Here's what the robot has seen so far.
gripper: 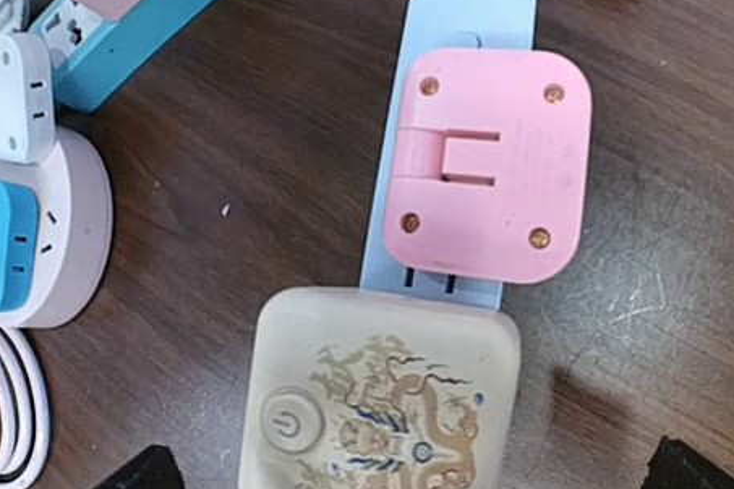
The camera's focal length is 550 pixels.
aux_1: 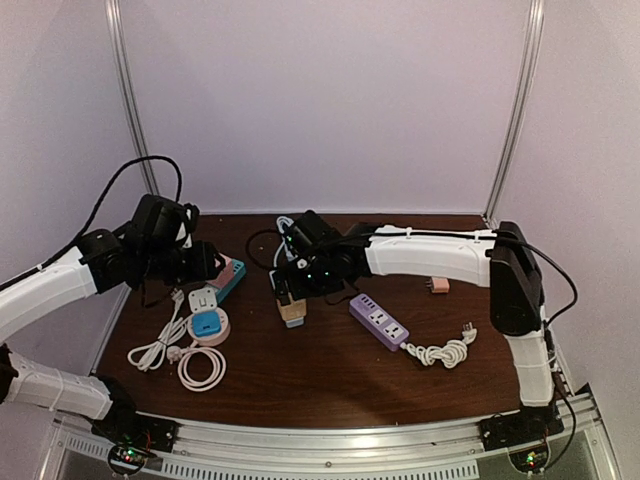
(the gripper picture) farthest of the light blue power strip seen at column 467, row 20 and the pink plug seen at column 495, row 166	The light blue power strip
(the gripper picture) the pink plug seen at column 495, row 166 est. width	0.055m
